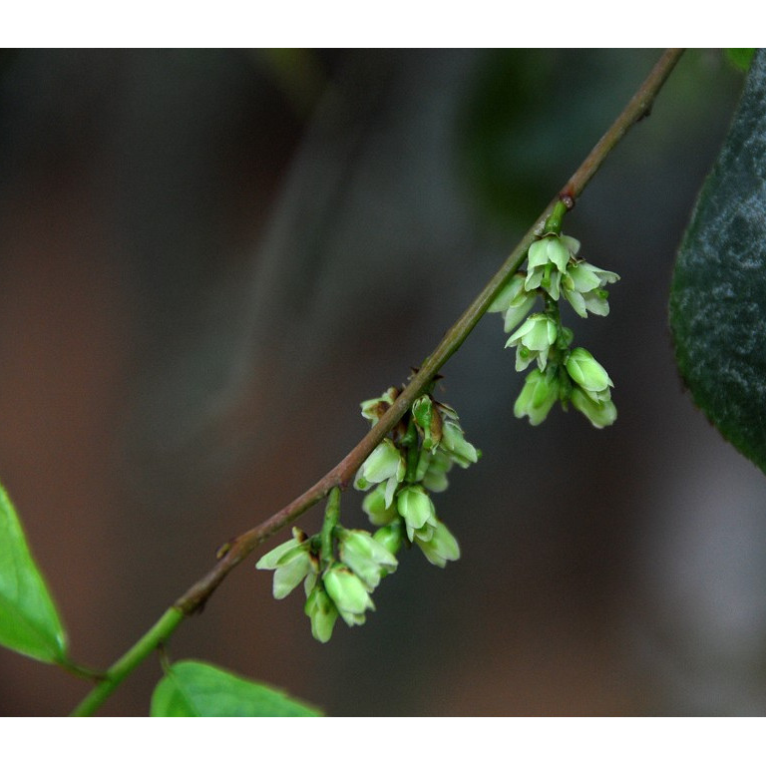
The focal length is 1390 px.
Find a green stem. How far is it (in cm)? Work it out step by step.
Pixel: (417, 380)
Edge pixels: (96, 707), (678, 48)
Apparent size = sqrt((678 - 96)^2 + (707 - 48)^2) = 879 px
True size: about 11.3 cm
Distance from the camera = focal length * true size / apparent size = 1390 * 11.3 / 879 = 17.9 cm
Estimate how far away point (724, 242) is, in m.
0.188
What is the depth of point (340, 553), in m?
0.181
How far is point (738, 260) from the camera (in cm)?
18.8
